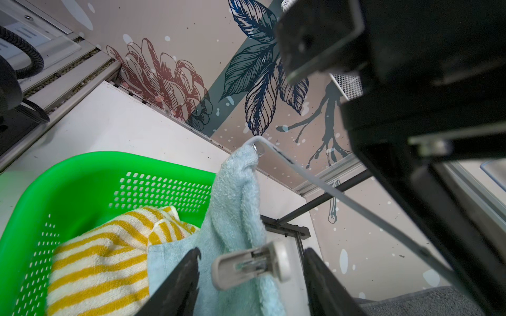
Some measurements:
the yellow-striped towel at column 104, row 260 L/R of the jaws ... left
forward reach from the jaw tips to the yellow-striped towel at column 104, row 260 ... 0.047 metres
